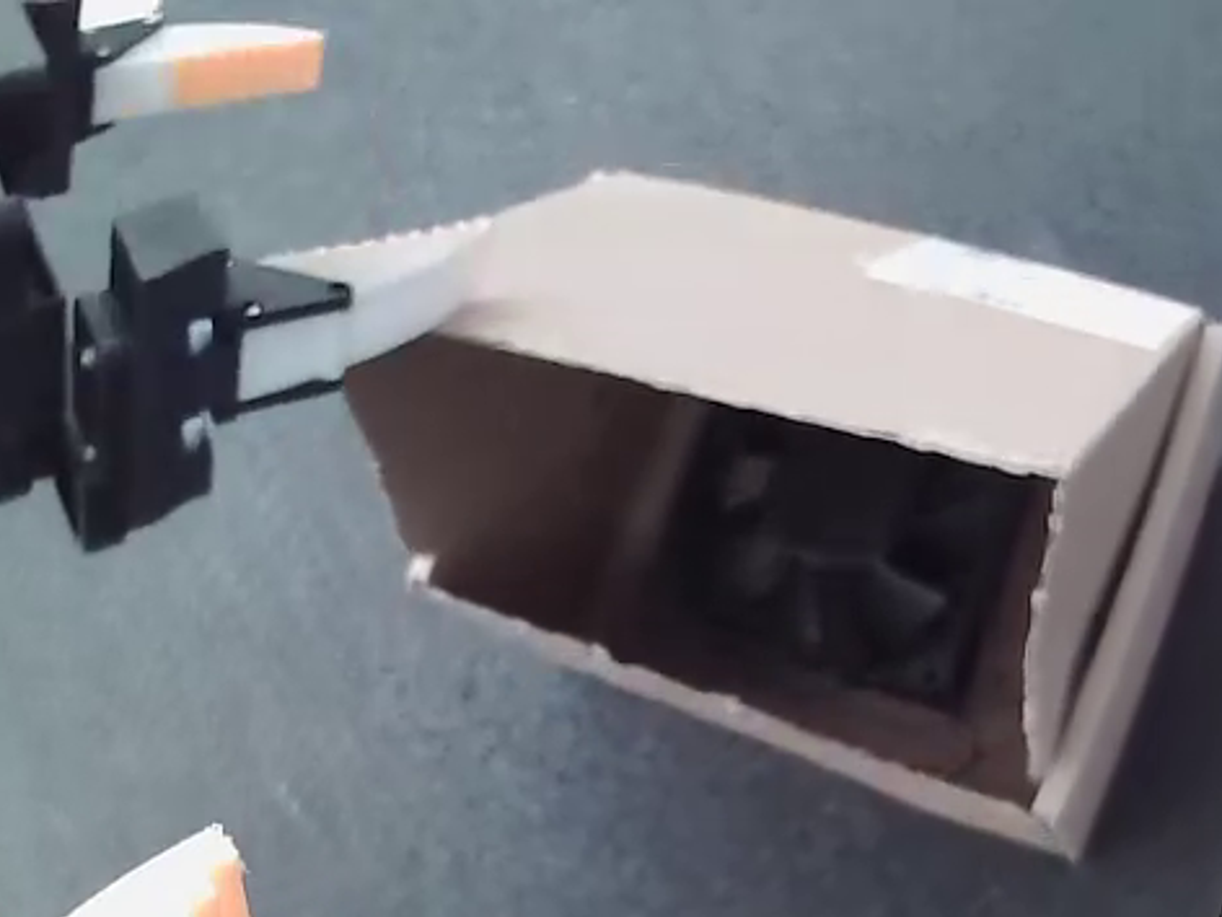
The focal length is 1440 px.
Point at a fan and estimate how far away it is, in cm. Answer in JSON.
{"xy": [853, 550], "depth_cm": 37.3}
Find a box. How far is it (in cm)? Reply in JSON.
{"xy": [640, 304], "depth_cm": 29.5}
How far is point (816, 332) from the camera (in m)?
0.28
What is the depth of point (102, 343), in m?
0.22
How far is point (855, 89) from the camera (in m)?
0.45
